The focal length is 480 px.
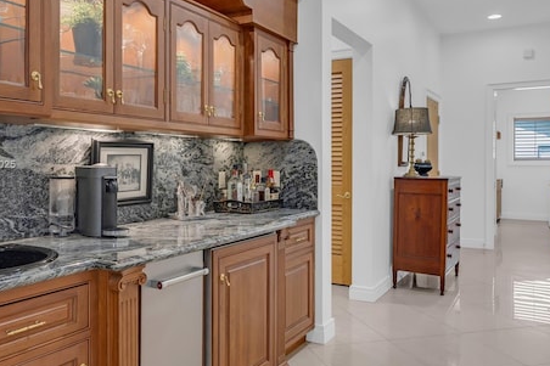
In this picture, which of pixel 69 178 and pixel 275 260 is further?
pixel 275 260

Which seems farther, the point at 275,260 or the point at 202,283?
the point at 275,260

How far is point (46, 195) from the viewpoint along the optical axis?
2139mm

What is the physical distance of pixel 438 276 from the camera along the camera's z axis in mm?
4988

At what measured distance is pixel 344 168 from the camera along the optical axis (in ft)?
15.3

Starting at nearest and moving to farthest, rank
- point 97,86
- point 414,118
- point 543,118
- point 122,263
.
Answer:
point 122,263 < point 97,86 < point 414,118 < point 543,118

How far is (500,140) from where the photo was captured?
1067 cm

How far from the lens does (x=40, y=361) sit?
4.93 ft

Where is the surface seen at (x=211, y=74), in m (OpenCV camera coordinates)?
(-0.38, -0.64, 2.79)

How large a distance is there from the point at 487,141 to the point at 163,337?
640 cm

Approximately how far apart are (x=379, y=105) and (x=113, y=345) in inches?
138

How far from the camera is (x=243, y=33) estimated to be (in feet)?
10.1

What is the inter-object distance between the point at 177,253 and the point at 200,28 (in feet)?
4.46

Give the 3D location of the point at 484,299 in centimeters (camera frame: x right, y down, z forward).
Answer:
(193, 108, 462)

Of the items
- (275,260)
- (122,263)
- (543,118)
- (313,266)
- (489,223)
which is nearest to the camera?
(122,263)

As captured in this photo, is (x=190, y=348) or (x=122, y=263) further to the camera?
(x=190, y=348)

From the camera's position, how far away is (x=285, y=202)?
11.4ft

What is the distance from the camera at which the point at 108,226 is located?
7.15ft

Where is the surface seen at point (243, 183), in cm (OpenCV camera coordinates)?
(-22, 0, 332)

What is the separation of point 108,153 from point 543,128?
10202 mm

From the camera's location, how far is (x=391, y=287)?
4.97m

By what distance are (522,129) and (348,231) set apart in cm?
750

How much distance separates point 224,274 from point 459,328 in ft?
7.68
